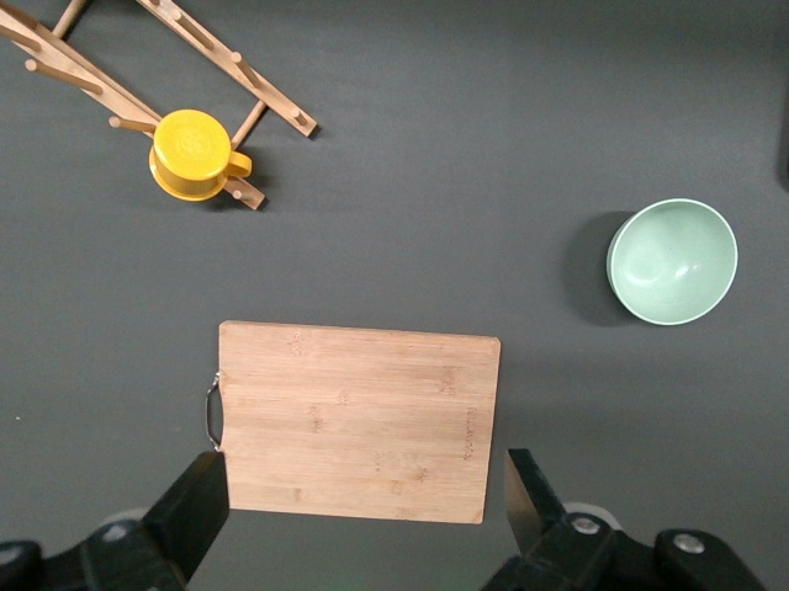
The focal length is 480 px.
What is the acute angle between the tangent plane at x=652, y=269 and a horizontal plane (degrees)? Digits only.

5

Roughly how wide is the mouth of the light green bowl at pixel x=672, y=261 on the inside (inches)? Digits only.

4.8

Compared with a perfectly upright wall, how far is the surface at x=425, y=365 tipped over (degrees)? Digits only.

89

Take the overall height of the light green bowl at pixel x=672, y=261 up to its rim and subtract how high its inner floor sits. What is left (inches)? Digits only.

1.9

